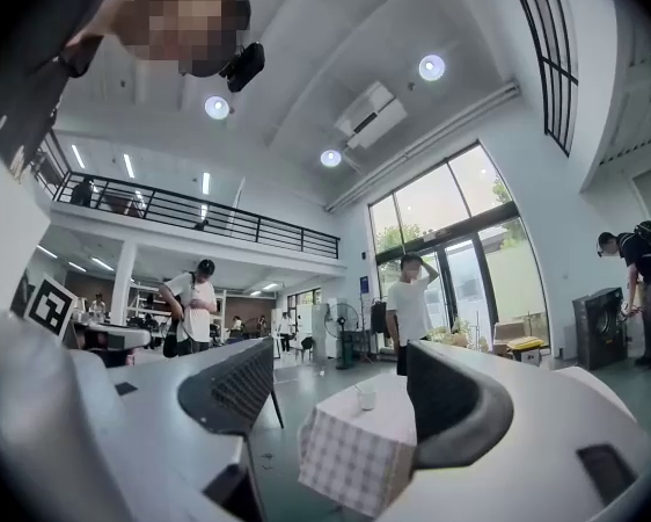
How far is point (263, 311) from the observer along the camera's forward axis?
20.732 ft

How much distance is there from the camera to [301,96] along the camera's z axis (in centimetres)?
314.4

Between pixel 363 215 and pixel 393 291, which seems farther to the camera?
pixel 363 215

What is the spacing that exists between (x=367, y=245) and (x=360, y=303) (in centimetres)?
155.0

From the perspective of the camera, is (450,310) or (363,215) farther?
(363,215)

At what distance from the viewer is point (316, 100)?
325.1 cm

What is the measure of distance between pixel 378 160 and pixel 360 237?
88.28 inches

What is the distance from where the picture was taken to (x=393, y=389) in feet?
2.521

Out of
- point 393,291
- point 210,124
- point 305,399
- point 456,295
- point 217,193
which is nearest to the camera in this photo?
point 393,291

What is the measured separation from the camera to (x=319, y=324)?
16.618ft

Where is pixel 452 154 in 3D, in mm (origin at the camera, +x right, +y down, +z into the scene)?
(2916, -2473, 3078)

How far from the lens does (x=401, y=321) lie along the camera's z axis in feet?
4.995

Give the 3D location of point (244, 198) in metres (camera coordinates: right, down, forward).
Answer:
(-2.112, -1.600, 4.224)

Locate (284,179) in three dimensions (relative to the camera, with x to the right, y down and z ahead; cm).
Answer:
(-124.4, -241.8, 486.0)

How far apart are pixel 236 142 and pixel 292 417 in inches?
239.79

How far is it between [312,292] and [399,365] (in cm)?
539.1

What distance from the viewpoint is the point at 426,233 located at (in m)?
3.474

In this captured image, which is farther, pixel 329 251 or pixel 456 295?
pixel 329 251

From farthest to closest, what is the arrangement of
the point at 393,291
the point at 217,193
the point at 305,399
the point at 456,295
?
1. the point at 217,193
2. the point at 456,295
3. the point at 305,399
4. the point at 393,291

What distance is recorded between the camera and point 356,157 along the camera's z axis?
182.23 inches

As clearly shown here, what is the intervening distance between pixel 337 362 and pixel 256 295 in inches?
155.26

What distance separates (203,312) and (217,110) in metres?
3.600

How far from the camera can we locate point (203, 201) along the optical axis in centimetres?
332.4
